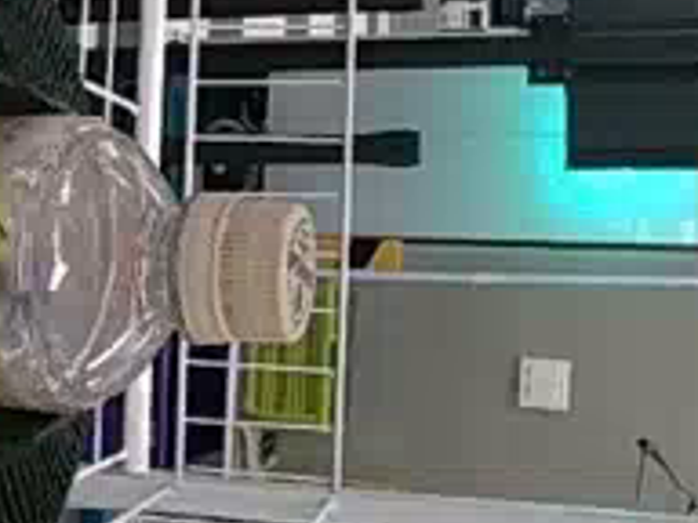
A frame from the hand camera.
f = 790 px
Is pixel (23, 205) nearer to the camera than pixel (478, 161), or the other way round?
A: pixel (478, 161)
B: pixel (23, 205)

B

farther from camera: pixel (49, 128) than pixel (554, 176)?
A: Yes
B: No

B

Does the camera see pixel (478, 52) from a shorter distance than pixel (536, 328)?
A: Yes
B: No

A

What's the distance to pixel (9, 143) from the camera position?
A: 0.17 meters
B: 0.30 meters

A

